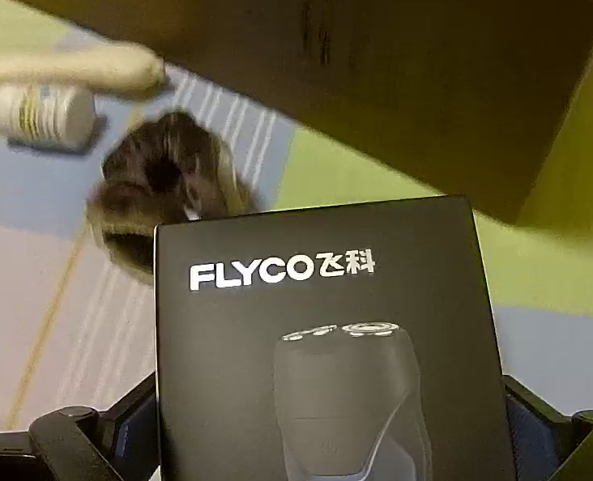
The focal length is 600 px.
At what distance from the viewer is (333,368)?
4.28 inches

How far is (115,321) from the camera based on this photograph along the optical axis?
221mm

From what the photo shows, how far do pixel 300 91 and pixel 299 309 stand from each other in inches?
5.68

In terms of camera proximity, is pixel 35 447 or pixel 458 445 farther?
pixel 458 445

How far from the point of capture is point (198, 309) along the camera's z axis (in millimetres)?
120

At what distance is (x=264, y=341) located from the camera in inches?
4.55

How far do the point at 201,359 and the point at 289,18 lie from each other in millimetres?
137

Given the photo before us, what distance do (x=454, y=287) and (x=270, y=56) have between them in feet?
0.487

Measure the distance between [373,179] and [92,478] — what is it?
0.621ft

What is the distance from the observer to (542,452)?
0.098 m

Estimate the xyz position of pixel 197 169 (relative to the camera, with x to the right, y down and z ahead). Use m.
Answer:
(-0.035, -0.025, 0.212)

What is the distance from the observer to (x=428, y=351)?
0.367 ft

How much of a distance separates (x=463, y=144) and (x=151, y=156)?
11.2cm

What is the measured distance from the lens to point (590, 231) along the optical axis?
22.6 centimetres

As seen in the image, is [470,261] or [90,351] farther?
[90,351]

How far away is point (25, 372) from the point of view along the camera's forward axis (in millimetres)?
212

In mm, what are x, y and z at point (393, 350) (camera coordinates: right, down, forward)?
(18, 20, 110)

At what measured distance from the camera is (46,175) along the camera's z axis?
257 mm

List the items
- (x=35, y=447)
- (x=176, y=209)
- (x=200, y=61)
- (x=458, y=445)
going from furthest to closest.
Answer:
(x=200, y=61), (x=176, y=209), (x=458, y=445), (x=35, y=447)

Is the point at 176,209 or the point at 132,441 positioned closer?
the point at 132,441

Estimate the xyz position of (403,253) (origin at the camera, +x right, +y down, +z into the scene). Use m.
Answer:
(0.021, 0.003, 0.119)

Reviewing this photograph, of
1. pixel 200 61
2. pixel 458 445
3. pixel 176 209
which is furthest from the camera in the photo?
pixel 200 61

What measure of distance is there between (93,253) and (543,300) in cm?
17.6
